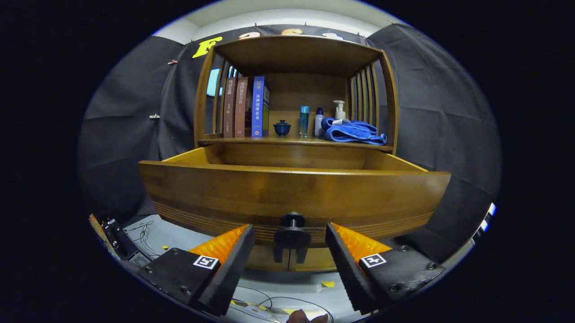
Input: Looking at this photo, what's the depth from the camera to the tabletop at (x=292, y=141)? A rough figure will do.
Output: 339 millimetres.
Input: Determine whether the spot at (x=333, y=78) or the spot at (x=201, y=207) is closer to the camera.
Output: The spot at (x=201, y=207).
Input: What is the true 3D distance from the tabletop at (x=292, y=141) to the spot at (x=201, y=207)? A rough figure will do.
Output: 249 millimetres.
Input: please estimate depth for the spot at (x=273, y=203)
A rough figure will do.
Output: 165 millimetres.
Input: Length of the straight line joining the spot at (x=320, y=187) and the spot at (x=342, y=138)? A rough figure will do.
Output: 265 millimetres.
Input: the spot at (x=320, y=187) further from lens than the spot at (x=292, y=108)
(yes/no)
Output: No.
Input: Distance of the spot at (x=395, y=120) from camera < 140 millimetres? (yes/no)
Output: No.
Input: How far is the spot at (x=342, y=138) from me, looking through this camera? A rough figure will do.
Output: 370 millimetres.
